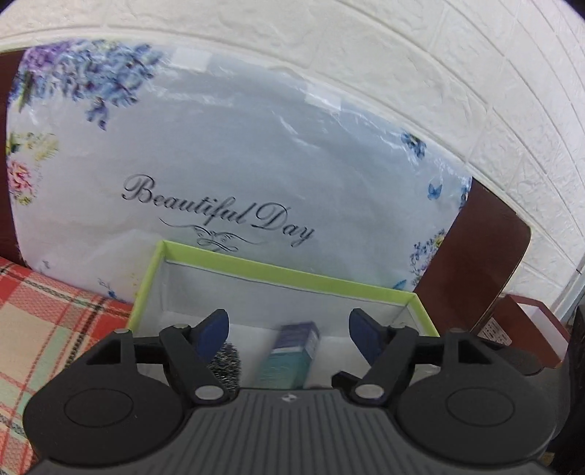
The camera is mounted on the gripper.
1. What's farther from the viewpoint: the spot at pixel [199, 192] or the spot at pixel [182, 376]? Answer in JSON.
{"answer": "spot at pixel [199, 192]"}
2. What's farther from the viewpoint: the spot at pixel [273, 42] or the spot at pixel [491, 181]? Answer in JSON.
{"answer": "spot at pixel [491, 181]"}
3. What's farther from the viewpoint: the spot at pixel [192, 85] or the spot at pixel [316, 120]? Answer in JSON.
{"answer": "spot at pixel [316, 120]"}
4. The spot at pixel [475, 287] is how far from the camera in inches? Answer in JSON.
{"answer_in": 13}
5. Work out how far the spot at pixel [316, 120] is from the spot at pixel [182, 376]. Measure in inches. Answer in JSON.
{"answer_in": 8}
